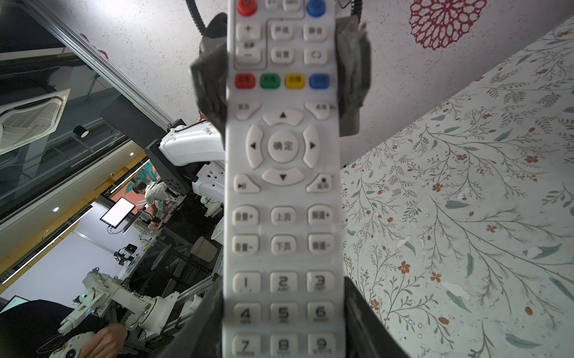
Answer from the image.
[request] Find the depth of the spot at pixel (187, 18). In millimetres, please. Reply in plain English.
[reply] Maybe 536 mm.
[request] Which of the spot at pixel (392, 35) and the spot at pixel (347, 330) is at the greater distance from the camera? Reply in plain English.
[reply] The spot at pixel (392, 35).
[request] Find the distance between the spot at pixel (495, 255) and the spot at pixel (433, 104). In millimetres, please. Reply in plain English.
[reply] Straight line: 475 mm.
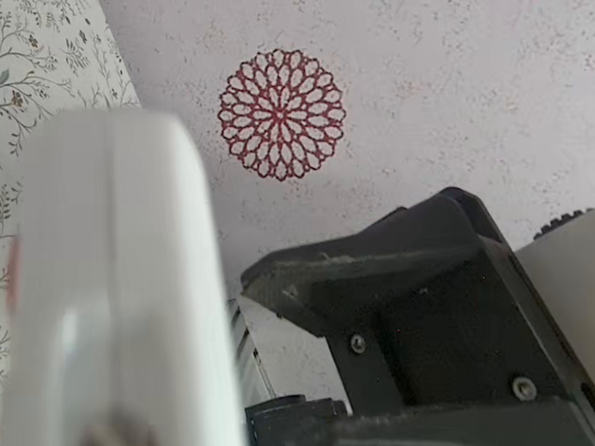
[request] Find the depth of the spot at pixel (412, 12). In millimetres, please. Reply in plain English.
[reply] Maybe 773 mm.
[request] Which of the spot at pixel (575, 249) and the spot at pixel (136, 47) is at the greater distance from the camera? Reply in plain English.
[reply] The spot at pixel (136, 47).
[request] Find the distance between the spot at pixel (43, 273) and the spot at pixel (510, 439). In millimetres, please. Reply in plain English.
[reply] Straight line: 147 mm.
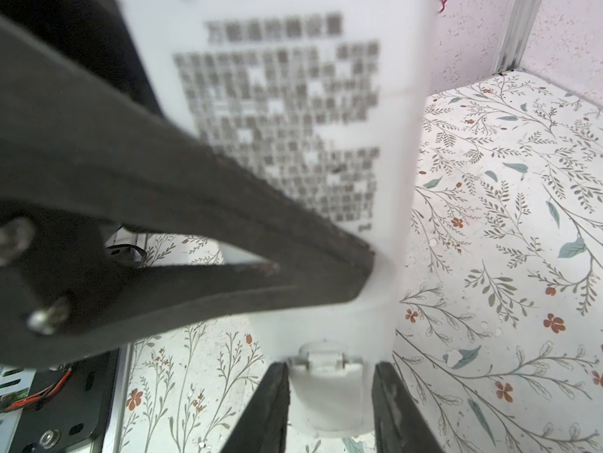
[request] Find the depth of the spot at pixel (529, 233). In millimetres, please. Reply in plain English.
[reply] Maybe 302 mm.
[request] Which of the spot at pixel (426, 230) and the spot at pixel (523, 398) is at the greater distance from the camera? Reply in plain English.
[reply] The spot at pixel (426, 230).
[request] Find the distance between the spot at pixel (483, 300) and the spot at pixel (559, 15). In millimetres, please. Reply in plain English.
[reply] Straight line: 549 mm.
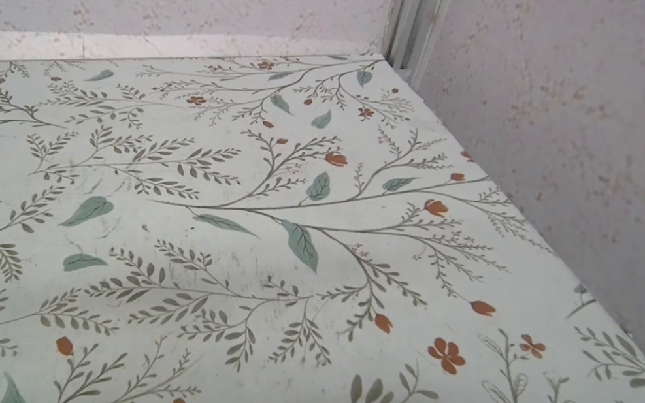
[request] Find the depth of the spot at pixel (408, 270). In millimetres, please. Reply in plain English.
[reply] Maybe 260 mm.
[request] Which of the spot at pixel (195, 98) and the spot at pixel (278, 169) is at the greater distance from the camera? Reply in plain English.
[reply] The spot at pixel (195, 98).
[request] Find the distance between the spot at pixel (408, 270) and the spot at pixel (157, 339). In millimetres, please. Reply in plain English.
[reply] Straight line: 142 mm.
